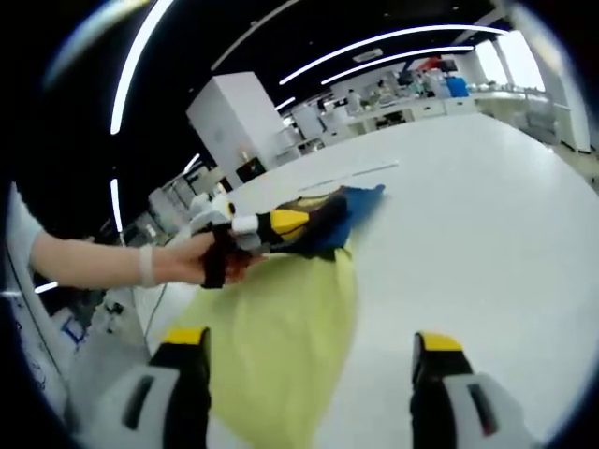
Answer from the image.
What distance separates the thin white strip at (346, 172) from the camera? Use mm. Just the number.
512

What distance separates the spot at (324, 128) from the camera? Use mm. Just the number.
2282

What distance separates the yellow template sheet at (281, 345) from the camera? Use mm. Just the number.
177

What distance separates the spot at (275, 114) from the camera? Use mm. Just the number.
2992

What distance separates the white table at (469, 234) from the camera? Use mm. Just the number.
165

What distance separates the spot at (168, 233) from the camera? Use mm. Just the number.
4834

What distance is the spot at (382, 309) from the camera at? Use mm. Just the number.
162

How far back is the spot at (287, 166) relative to the spot at (273, 347), as seen by the camera? Use mm. Just the number.
920

